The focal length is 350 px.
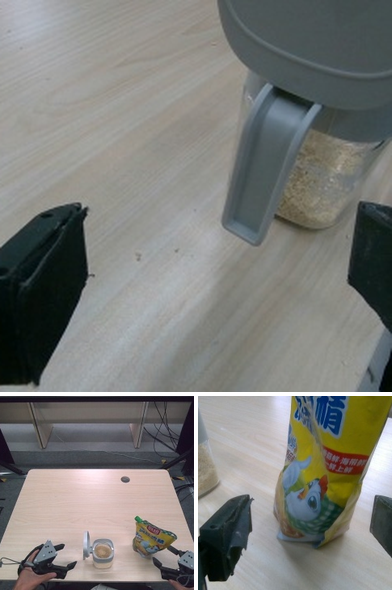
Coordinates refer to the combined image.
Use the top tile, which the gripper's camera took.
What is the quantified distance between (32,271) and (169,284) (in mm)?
112

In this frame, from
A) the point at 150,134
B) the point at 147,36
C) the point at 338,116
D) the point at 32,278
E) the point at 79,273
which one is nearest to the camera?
the point at 32,278

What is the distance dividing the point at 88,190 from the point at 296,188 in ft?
0.391

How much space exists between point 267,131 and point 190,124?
0.129 m

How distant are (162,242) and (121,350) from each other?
0.058m

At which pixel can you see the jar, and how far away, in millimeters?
(327, 175), 168 millimeters

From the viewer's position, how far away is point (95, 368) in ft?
0.488

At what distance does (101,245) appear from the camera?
7.37 inches

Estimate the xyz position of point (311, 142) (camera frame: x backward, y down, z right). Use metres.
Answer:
(-0.158, -0.024, 0.051)

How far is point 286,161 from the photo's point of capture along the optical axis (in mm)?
134

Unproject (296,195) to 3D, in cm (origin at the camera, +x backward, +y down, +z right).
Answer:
(-18.4, 0.0, 5.2)

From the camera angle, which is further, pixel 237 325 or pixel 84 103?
pixel 84 103

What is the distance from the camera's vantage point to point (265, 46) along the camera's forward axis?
121mm

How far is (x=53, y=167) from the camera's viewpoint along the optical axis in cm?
22.0

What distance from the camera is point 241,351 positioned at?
15.7cm

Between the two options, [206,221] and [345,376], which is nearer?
[345,376]

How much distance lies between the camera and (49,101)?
0.863 feet

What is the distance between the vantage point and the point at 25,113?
252 millimetres
